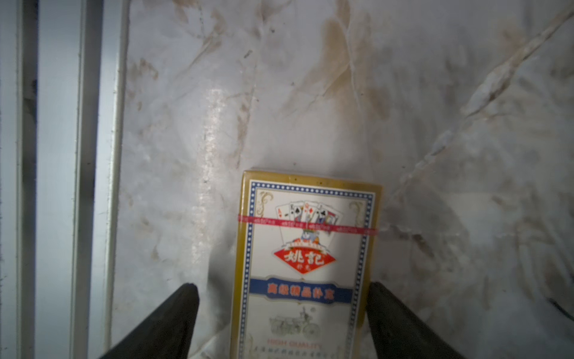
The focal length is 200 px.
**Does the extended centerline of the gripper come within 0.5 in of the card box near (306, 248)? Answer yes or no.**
No.

